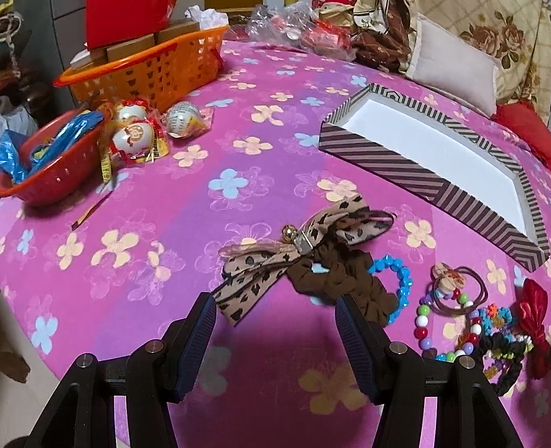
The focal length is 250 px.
> What's the as-the-crow-flies distance from the brown scrunchie seen at [343, 278] to the striped box seen at [420, 177]? Use a full sentence.
Measured in 3D, the distance from the brown scrunchie seen at [343, 278] to the striped box seen at [420, 177] is 15.5 centimeters.
> Assess if the orange basket seen at [148, 72] is at a larger distance from the camera than the striped box seen at [420, 177]. Reply YES or NO.
YES
> Work out how far the leopard-print bow seen at [278, 254] is from the camera's viewpoint. Use a full sentence.
The picture puts the leopard-print bow seen at [278, 254] at a depth of 17.3 centimeters.
> the depth at the brown scrunchie seen at [343, 278]? Use a full sentence.
In camera coordinates, the brown scrunchie seen at [343, 278] has a depth of 15.3 centimeters.
> Am I right that pixel [366, 235] is closer to the camera than pixel [387, 414], or not? Reply YES or NO.
NO
> Depth reading at pixel [327, 233]? Use a full sentence.
The range from the camera to pixel [327, 233] is 17.2 centimeters.
> Find the distance between pixel [228, 83] and the camera. Use a full sentence.
The distance between the lens and pixel [228, 83] is 42.8 centimeters.
> what depth is pixel [371, 406] at
Use a full sentence.
Judging by eye, pixel [371, 406] is 12.1 centimeters from the camera.
